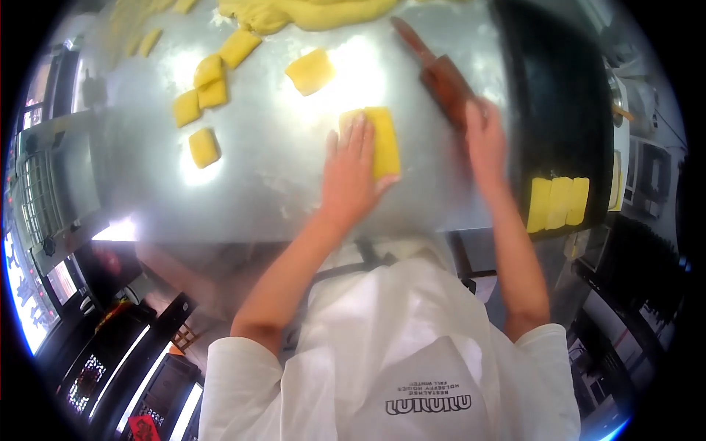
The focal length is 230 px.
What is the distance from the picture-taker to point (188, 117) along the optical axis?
0.349m

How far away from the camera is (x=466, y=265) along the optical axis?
0.766 metres

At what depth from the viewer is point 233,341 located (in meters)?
0.237

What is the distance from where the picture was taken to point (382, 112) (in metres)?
0.353

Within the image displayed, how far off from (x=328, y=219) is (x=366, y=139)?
0.473 ft

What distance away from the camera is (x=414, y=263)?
31.0 centimetres

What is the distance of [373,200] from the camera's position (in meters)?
0.368

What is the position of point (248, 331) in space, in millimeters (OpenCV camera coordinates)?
(-162, 188, 303)

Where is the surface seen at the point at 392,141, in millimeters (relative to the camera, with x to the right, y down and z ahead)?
(73, -123, 366)

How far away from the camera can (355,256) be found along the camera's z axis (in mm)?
403

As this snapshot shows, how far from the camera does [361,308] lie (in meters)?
0.258

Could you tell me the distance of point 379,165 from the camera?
0.364 meters

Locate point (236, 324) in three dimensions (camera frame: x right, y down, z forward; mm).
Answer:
(-183, 179, 303)
